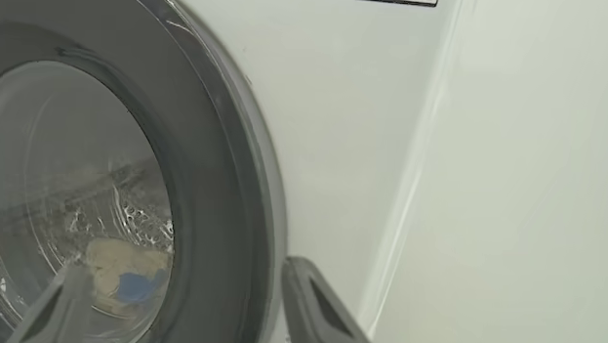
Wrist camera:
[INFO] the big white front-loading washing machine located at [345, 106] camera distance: 33 cm
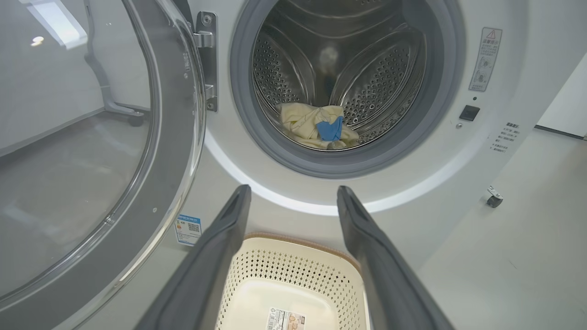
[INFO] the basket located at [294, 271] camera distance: 52 cm
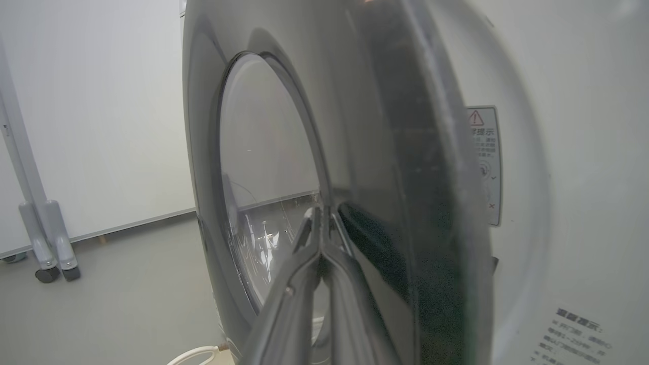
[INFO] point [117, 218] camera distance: 106 cm
